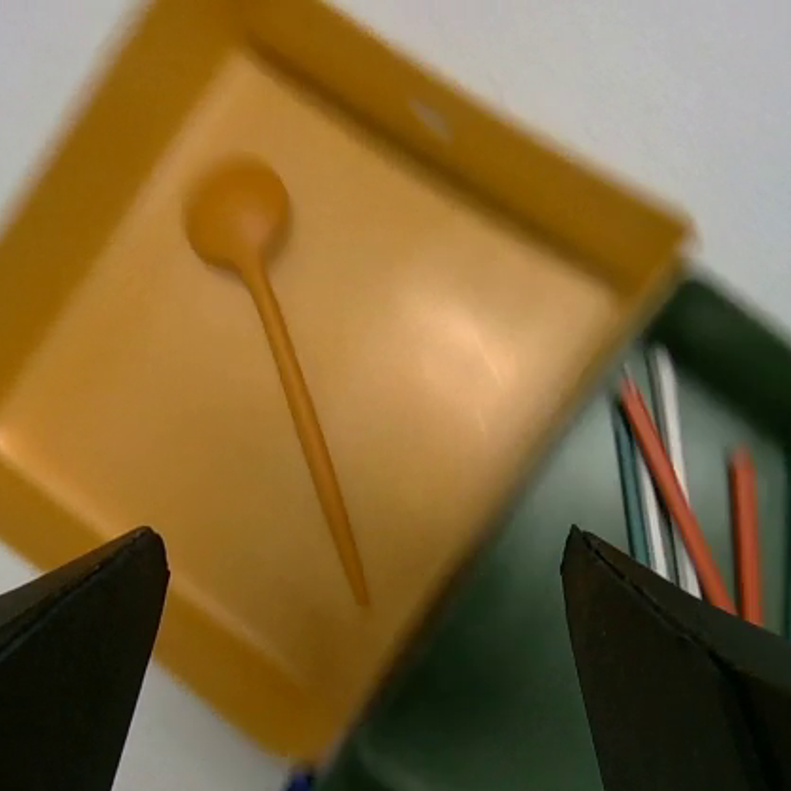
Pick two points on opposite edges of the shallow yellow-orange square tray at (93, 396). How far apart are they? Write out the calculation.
Physical span: about 19.1 cm
Edge pixels: (44, 170), (501, 504)
Span in the image = sqrt((501 - 44)^2 + (504 - 170)^2) = 566 px
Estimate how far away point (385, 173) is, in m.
0.28
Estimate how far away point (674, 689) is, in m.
0.09
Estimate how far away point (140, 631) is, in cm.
13.4
